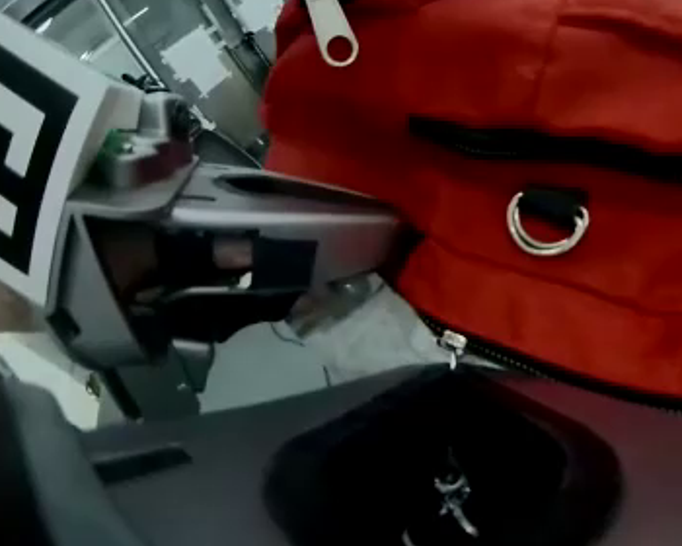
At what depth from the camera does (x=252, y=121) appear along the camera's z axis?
9.325 ft

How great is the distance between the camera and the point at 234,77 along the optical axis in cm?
259.2

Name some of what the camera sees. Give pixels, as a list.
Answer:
- slider (447, 350)
- bag (653, 153)

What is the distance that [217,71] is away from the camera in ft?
8.195

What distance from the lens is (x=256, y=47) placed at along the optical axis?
2559 millimetres

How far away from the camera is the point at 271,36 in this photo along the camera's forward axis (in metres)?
2.573

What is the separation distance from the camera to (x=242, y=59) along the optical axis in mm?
2551

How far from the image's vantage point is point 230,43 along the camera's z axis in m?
2.438
